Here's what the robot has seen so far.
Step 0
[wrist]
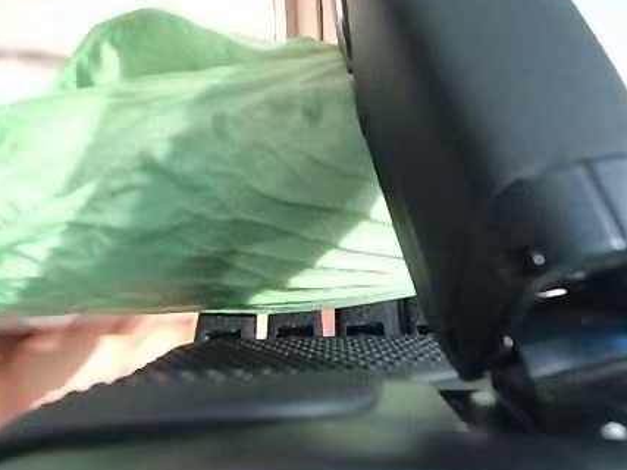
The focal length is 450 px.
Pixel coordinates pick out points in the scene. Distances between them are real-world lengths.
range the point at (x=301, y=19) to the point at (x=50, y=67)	28 centimeters.
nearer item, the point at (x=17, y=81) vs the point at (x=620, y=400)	The point at (x=620, y=400).
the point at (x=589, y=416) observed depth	5 centimeters.
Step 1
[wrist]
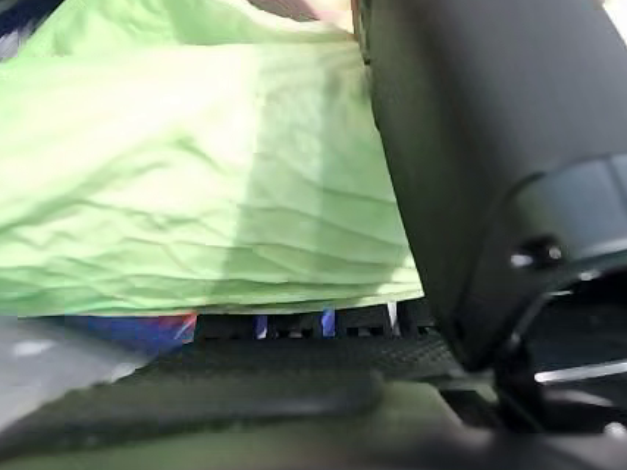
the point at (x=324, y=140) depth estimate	9 centimeters.
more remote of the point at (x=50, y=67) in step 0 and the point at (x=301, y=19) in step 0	The point at (x=301, y=19) in step 0.
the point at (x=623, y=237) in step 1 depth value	4 centimeters.
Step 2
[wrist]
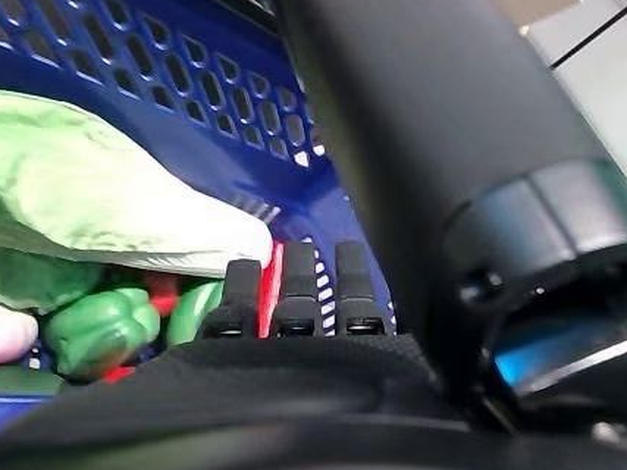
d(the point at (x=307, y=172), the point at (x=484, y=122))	39 centimeters.
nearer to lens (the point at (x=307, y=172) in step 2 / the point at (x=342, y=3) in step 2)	The point at (x=342, y=3) in step 2.
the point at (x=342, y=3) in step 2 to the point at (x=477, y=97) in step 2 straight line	3 centimeters.
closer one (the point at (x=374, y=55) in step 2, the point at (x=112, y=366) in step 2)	The point at (x=374, y=55) in step 2.
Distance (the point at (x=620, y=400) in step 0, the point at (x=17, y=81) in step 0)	50 centimeters.
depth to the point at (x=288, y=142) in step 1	9 centimeters.
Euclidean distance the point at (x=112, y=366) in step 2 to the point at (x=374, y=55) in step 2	38 centimeters.
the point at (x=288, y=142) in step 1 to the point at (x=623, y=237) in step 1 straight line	7 centimeters.
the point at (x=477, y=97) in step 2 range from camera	5 centimeters.
